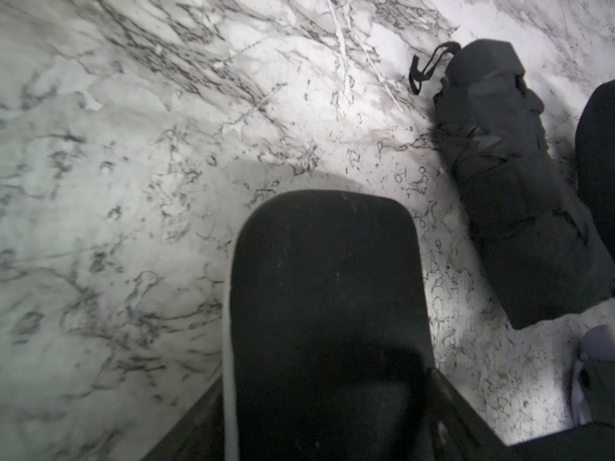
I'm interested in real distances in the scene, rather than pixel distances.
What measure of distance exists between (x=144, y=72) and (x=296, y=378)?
123 mm

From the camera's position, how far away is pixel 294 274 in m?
0.079

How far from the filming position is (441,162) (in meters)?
0.170

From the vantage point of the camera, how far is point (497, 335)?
160 mm

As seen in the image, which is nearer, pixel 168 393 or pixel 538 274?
pixel 168 393

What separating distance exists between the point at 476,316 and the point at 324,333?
13.1 cm

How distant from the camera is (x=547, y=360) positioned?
0.175 metres

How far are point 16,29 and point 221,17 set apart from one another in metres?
0.074

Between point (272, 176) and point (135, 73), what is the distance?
0.212ft

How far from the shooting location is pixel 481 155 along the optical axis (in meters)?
0.141

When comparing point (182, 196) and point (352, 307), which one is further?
point (182, 196)

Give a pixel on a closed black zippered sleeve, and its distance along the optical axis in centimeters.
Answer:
(512, 188), 13.4 centimeters

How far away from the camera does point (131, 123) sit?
0.105 m

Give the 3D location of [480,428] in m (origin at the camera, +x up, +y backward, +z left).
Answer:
(-0.048, -0.062, -0.045)

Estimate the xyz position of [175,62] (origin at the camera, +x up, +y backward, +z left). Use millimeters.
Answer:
(67, -116, 56)

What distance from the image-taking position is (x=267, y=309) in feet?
0.246

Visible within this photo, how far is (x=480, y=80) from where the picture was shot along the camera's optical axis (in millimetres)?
142

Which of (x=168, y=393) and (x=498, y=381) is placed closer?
(x=168, y=393)
